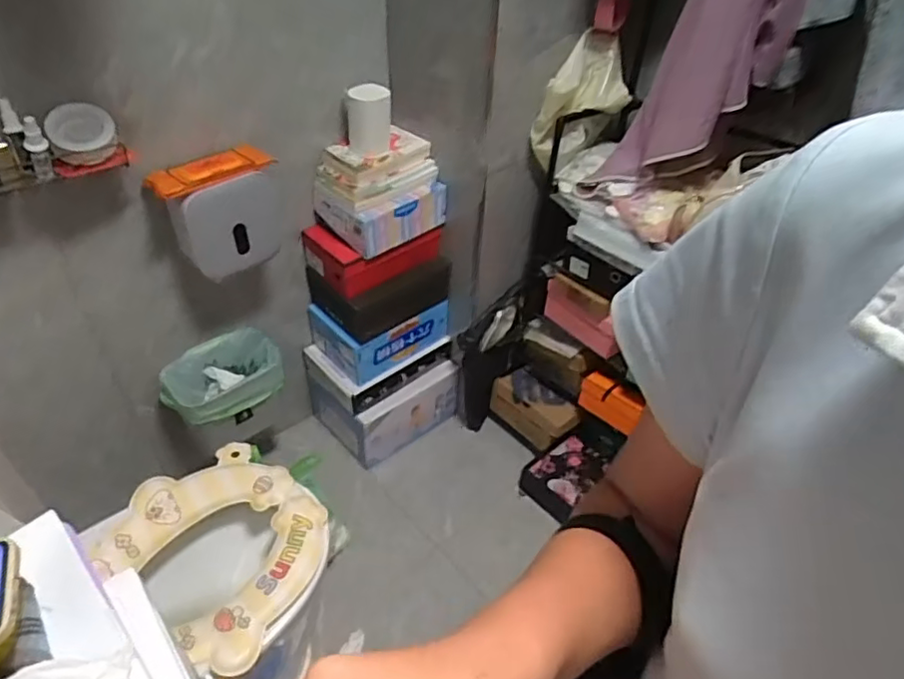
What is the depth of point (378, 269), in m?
1.45
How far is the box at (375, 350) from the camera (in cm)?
166.0
